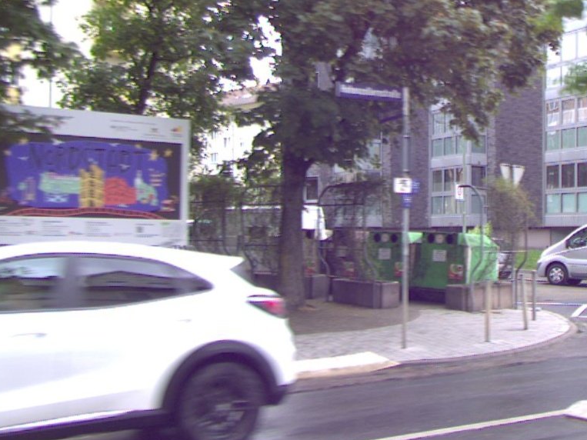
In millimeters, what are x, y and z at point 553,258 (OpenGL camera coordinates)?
(8270, -1162, -23189)

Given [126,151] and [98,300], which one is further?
[126,151]

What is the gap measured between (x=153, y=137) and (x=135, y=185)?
2.65 ft

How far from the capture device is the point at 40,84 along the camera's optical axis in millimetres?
48925

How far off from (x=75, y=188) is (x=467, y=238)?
318 inches

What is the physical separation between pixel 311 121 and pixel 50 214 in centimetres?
447

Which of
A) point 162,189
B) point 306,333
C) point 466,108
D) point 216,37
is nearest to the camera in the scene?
point 306,333

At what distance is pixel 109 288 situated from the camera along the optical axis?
5.46m

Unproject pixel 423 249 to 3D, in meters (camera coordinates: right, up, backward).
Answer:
(2.91, -0.63, -16.64)

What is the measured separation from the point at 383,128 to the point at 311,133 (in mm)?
1447

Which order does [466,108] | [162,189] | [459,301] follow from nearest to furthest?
1. [162,189]
2. [459,301]
3. [466,108]

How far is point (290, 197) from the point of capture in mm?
15198

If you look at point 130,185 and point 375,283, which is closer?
point 130,185

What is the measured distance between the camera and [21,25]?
31.8 ft

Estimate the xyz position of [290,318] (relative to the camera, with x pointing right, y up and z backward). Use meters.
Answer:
(-0.01, -0.74, -5.99)

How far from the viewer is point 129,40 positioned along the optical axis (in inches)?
856

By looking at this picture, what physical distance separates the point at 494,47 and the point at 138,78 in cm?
1264

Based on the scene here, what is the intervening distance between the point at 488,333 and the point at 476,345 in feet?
3.34

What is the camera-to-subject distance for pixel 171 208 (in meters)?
12.8

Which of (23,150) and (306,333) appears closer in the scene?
(306,333)

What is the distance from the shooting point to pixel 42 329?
525 cm

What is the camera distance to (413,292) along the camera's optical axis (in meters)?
16.6

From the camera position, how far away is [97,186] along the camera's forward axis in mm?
12411
